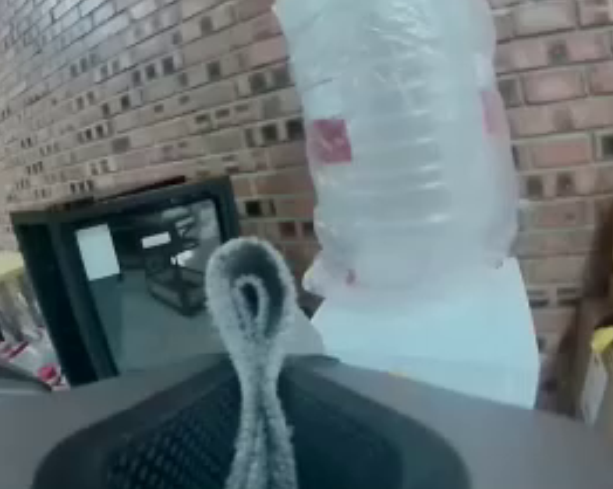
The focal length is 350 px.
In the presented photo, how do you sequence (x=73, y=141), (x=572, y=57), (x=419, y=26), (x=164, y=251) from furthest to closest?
(x=73, y=141), (x=164, y=251), (x=572, y=57), (x=419, y=26)

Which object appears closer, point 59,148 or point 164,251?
point 164,251

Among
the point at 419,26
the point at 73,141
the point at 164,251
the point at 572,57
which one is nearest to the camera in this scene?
the point at 419,26

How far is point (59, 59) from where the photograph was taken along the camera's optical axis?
3.082 ft

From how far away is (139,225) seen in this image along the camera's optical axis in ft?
2.120

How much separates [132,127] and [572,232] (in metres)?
1.091

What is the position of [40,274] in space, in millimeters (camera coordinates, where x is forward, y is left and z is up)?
(794, 697, -105)

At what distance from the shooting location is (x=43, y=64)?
38.91 inches

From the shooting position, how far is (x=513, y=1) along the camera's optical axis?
1.540ft

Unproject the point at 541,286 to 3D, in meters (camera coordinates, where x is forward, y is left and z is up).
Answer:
(0.637, -0.451, -0.092)

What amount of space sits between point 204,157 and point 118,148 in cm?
35.7

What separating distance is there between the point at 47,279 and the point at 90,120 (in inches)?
21.22

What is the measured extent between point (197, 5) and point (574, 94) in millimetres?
797

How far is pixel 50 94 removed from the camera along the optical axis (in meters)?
1.029

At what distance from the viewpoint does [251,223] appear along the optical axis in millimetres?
851

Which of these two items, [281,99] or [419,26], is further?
[281,99]

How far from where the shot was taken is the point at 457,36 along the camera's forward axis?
1.046 feet

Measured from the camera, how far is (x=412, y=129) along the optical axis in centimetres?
35.0

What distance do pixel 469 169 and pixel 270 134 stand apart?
1.583 ft

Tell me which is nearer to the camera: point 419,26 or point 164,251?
point 419,26

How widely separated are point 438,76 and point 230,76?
21.31 inches

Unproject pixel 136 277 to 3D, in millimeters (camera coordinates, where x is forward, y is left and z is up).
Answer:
(676, 342, -75)

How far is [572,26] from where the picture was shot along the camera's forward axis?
0.452 metres
